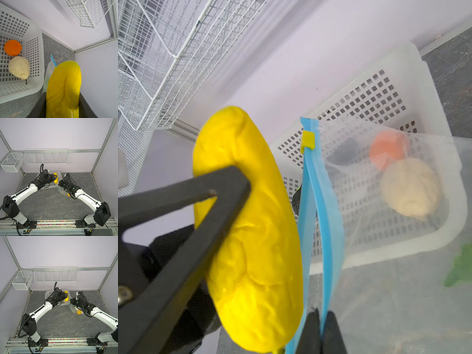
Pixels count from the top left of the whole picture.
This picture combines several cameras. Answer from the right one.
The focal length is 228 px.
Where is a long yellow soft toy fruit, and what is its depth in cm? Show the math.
Location: (249, 238)
Endpoints: (234, 106), (264, 353)
Apparent span = √((264 − 234)² + (353 − 106)²) = 249 px
Real span ≈ 11.6 cm
Depth = focal length × real span ÷ apparent span = 228 × 11.6 ÷ 249 = 10.6 cm
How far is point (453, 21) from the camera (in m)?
0.385
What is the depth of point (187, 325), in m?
0.122
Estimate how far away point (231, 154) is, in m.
0.117
